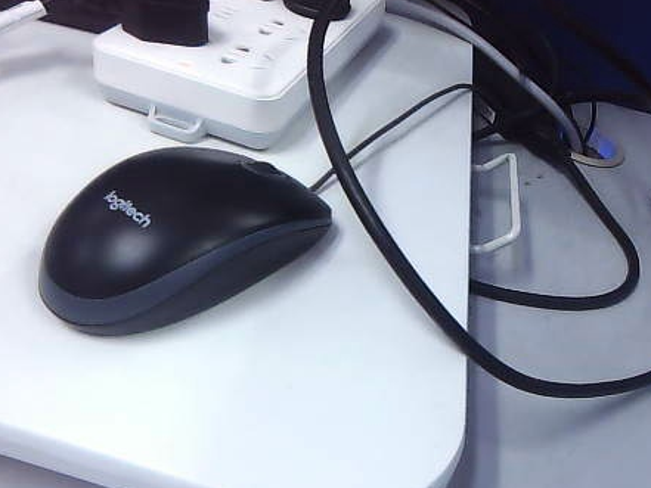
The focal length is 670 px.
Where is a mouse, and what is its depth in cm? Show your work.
Pixel: (176, 238)
Edge pixels: (42, 297), (286, 175)
Size in pixels = √((286 − 42)² + (297 − 175)²) = 273 px
Actual size ≈ 9.5 cm
Distance from the camera = focal length × actual size / size in pixels = 670 × 9.5 / 273 = 23.3 cm
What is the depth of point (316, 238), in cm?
26.7
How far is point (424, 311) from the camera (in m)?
0.26
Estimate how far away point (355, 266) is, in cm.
27.2
